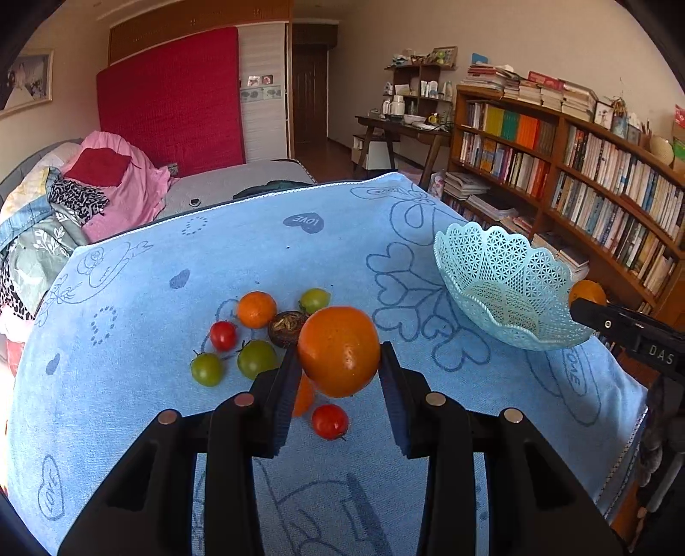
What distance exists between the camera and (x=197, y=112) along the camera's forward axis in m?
2.088

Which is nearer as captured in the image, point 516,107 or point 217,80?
point 516,107

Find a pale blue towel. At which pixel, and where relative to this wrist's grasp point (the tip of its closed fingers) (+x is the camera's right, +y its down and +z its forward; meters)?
(129, 325), offset (-0.251, 0.017, 0.107)

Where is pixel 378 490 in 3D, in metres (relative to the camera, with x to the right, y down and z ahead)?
(0.027, 0.148, 0.143)

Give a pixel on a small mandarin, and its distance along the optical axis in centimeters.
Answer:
(256, 309), 24.0 centimeters

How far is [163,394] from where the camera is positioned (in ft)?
0.611

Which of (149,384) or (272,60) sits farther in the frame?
(272,60)

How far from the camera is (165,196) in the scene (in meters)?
1.507

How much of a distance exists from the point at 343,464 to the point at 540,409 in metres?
0.183

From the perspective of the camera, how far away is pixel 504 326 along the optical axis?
0.579 ft

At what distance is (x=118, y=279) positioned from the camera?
0.296m

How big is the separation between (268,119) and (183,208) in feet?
6.884

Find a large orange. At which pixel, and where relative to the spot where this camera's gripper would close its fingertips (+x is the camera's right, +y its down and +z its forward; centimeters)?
(338,351), offset (0.0, -0.8, -2.9)

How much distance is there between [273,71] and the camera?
2.367 metres

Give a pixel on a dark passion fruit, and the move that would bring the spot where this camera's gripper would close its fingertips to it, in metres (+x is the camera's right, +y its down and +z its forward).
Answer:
(286,328), offset (-0.048, 0.007, 0.101)

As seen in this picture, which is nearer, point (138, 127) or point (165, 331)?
point (165, 331)

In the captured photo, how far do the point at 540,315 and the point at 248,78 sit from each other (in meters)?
3.465

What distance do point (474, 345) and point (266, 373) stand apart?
0.216m

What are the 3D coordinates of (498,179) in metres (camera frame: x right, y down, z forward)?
(0.960, -0.622, 1.293)

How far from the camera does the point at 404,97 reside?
1.939 meters

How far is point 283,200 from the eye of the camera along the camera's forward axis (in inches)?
19.60
